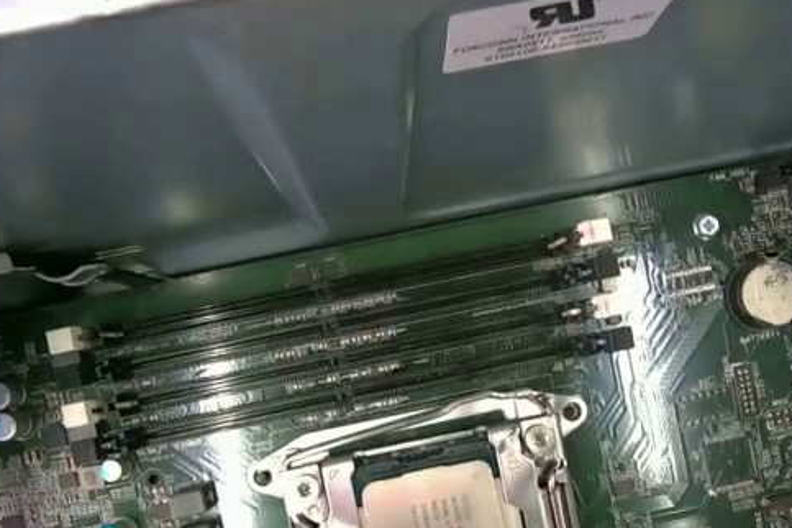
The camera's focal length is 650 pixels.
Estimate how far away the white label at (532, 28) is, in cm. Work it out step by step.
True size ≈ 3.0 cm
Opposite edges: (446, 44), (667, 4)
Apparent size = sqrt((667 - 446)^2 + (44 - 4)^2) = 225 px
Distance from the camera = focal length * true size / apparent size = 650 * 3.0 / 225 = 8.7 cm
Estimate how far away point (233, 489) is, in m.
0.195
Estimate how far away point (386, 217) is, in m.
0.181
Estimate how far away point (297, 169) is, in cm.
12.3
